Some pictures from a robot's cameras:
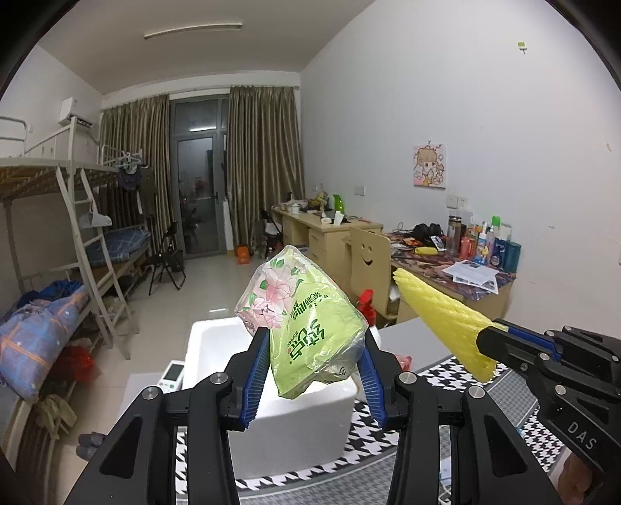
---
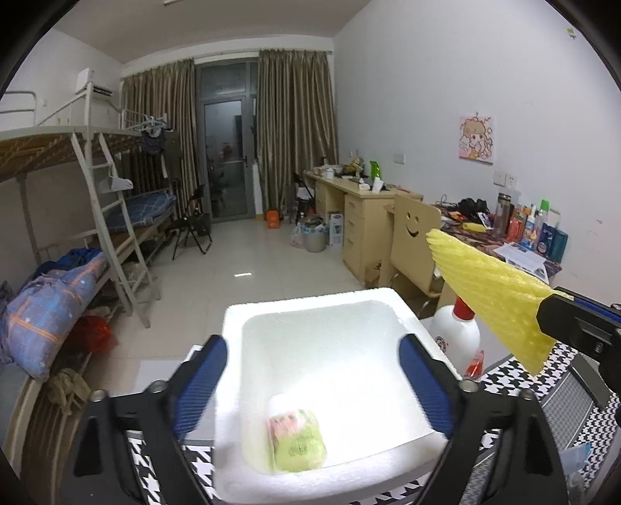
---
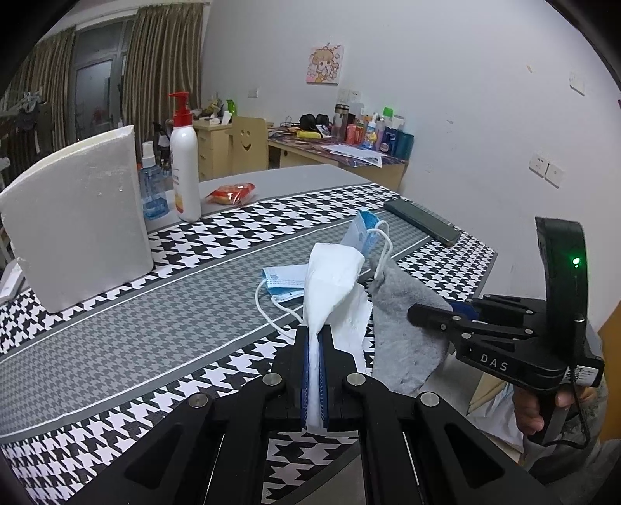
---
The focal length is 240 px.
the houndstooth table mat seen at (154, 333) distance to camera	0.18 m
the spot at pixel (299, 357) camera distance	0.09 m
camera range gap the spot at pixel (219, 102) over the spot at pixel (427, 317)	1.96 m
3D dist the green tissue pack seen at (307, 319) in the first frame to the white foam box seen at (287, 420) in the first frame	0.14 m
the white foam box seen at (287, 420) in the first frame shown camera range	0.19 m
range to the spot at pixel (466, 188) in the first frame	1.14 m
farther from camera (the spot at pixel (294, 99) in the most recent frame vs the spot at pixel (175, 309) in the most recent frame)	the spot at pixel (294, 99) in the most recent frame
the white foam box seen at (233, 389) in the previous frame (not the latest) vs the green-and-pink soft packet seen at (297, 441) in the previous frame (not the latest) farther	the green-and-pink soft packet
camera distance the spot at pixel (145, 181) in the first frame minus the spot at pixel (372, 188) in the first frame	0.44 m
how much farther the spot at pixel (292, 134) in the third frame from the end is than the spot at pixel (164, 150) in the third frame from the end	0.64 m
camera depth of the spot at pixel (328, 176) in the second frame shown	2.47 m
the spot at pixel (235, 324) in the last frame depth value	0.20 m
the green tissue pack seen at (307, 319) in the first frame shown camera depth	0.11 m
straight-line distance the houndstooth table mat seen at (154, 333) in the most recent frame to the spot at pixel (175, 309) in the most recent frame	0.03 m
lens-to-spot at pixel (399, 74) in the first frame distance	1.32 m
